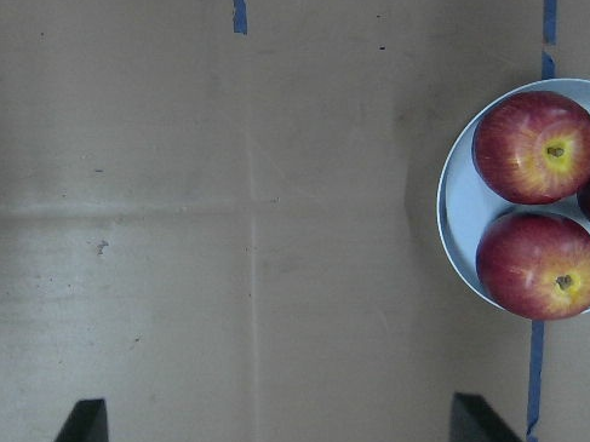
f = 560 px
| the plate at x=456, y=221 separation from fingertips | 12.8 in |
